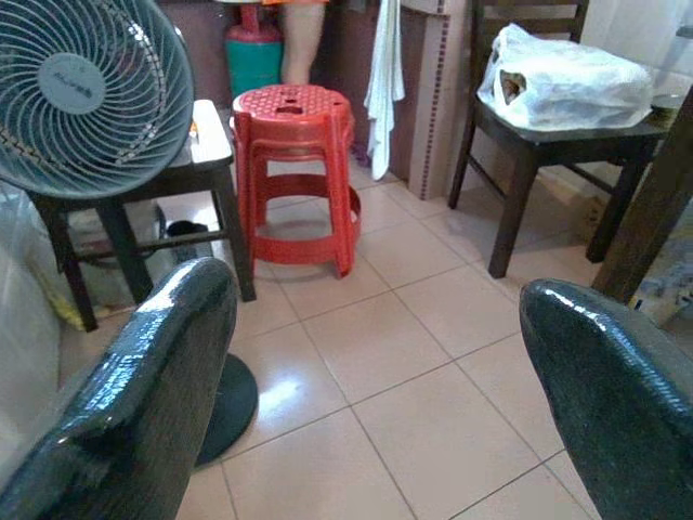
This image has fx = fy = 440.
**Question:** I'd like the distance from the camera to the spot at pixel <325, 320>. Report lengths in centimeters.
**Answer:** Around 111.9 centimetres.

**Question:** In this picture, how far from the camera is the spot at pixel <42, 336>, in centimeters?
**Answer:** Around 91.6 centimetres.

**Question:** depth of the spot at pixel <28, 387>
Report lengths in centimeters.
**Answer:** Around 78.4 centimetres.

**Question:** How far into the scene is the spot at pixel <255, 272>, counting from the camera, in centimeters?
**Answer:** Around 124.8 centimetres.

**Question:** Say the depth of the spot at pixel <334, 368>. Report lengths in centimeters.
**Answer:** Around 100.4 centimetres.

**Question:** Say which is more distant from the camera: the spot at pixel <393, 42> or the spot at pixel <515, 54>.
**Answer:** The spot at pixel <393, 42>.

**Question:** How far do you reckon the spot at pixel <255, 272> is from the spot at pixel <28, 387>, in centimeters?
**Answer:** Around 58.8 centimetres.

